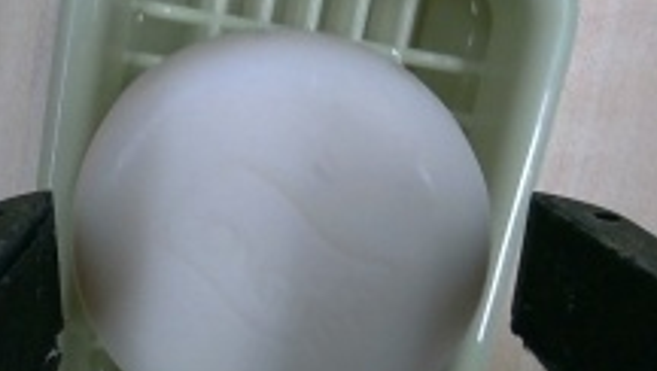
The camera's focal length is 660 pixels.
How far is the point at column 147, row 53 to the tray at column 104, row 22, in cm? Just about 1.5 cm.
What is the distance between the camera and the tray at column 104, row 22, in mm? The tray at column 104, row 22 sits about 109 mm away.
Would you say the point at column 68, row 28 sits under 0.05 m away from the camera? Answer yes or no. No
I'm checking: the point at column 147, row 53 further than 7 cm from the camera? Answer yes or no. Yes
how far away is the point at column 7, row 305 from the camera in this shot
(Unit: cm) It's about 7.2 cm away.
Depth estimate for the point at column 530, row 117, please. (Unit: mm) Depth: 115 mm.
